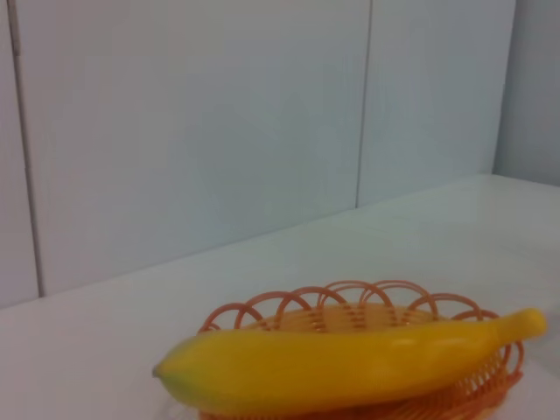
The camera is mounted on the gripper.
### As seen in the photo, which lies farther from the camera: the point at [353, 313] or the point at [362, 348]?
The point at [353, 313]

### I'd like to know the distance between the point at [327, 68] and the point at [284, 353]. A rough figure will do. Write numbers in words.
Forty centimetres

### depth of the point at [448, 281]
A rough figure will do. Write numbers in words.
Forty-seven centimetres

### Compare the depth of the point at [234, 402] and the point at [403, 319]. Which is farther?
The point at [403, 319]

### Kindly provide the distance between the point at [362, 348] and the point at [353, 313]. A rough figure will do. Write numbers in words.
Eight centimetres

